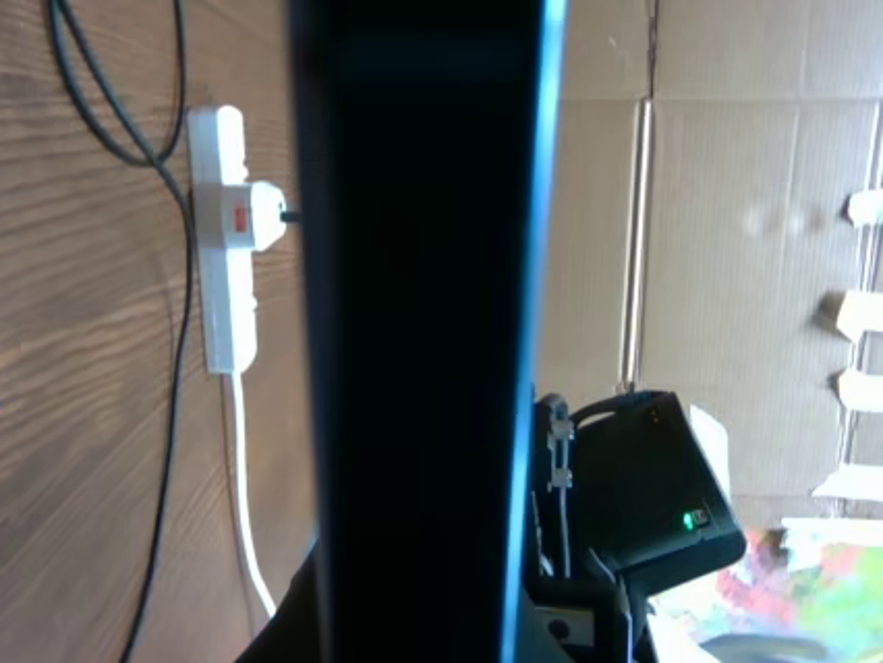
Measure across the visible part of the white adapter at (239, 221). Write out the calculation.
True span: about 20.5 cm
Endpoints: (231, 106), (251, 362)
Span in the image = sqrt((251 - 231)^2 + (362 - 106)^2) = 257 px
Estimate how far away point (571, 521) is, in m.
0.255
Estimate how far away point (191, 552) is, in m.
0.499
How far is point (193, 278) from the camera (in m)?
0.500
